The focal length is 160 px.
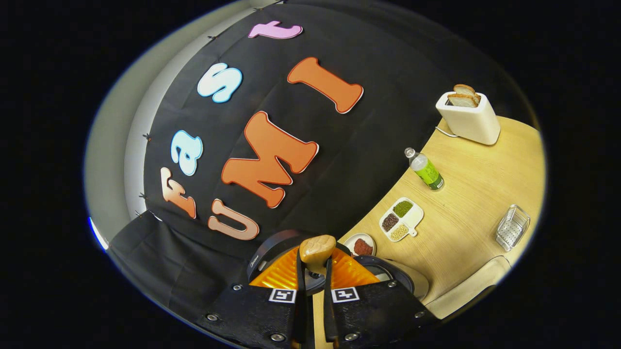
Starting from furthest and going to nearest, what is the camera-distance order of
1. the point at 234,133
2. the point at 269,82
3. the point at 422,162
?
the point at 234,133 > the point at 269,82 > the point at 422,162

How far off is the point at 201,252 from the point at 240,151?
0.869m

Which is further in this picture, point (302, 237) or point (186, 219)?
point (186, 219)

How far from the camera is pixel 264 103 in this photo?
528 millimetres

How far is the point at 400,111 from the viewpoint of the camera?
54.2 cm

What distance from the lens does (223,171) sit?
62.0 centimetres

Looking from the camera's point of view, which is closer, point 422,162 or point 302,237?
point 302,237

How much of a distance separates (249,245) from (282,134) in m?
0.817

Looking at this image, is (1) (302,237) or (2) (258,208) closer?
(1) (302,237)

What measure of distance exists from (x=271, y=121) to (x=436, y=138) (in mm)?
726

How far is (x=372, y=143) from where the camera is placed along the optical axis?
1.983 ft

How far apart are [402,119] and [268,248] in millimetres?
725

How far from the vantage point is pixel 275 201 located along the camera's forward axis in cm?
68.8

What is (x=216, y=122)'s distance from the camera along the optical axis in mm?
540

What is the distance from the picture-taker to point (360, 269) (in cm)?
9.1

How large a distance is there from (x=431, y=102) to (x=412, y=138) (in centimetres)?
26.4

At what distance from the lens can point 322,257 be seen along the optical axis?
0.110 meters

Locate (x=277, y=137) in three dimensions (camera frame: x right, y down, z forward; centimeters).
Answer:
(-13.2, -18.4, 58.1)

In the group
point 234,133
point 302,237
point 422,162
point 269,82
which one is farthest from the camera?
point 234,133

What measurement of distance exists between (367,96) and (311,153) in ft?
1.209

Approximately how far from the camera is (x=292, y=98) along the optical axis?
52.8 centimetres

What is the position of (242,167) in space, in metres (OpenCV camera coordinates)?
(-0.296, -0.052, 0.617)

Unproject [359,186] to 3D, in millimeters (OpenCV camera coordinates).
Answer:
(219, 43, 679)
